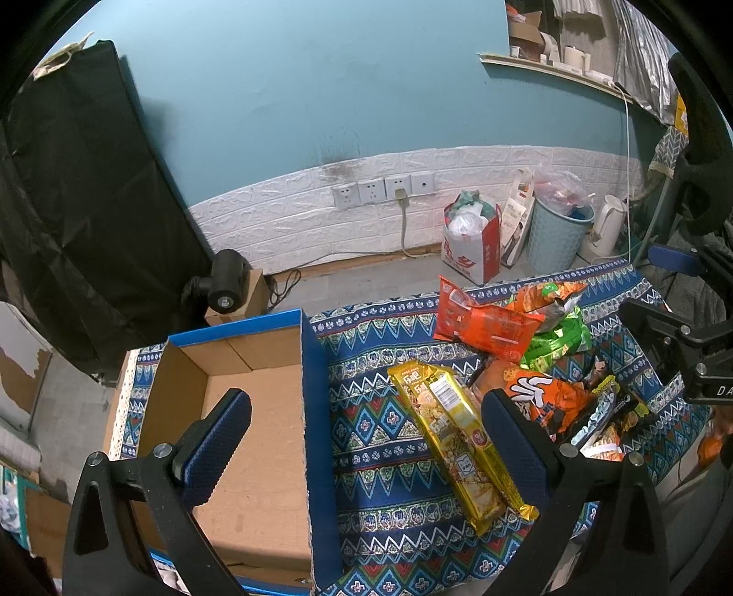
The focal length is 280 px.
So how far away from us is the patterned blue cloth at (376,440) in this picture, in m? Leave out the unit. 0.302
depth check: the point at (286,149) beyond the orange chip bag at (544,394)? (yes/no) yes
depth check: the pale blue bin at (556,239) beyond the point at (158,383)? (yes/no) yes
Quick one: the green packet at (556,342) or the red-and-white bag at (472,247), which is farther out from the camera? red-and-white bag
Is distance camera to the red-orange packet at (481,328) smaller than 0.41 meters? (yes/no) yes
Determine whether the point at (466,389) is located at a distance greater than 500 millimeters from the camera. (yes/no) no
